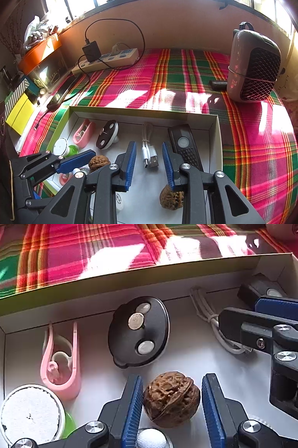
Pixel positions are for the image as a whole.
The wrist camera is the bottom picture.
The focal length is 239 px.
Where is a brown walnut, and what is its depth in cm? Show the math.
Position in the image: (171, 399)
Endpoints: (147, 415), (194, 383)
Size in the image = sqrt((194 - 147)**2 + (415 - 383)**2) = 57 px
True size ~ 2.9 cm
Depth = focal length * true size / size in the image = 239 * 2.9 / 57 = 12.2 cm
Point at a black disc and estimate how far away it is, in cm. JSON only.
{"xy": [138, 332], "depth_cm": 13.8}
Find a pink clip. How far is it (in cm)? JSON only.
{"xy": [59, 362], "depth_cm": 12.7}
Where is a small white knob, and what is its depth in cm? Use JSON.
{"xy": [152, 444], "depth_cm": 9.1}
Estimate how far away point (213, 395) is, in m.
0.100
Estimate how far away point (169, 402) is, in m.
0.111
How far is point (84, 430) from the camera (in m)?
0.075
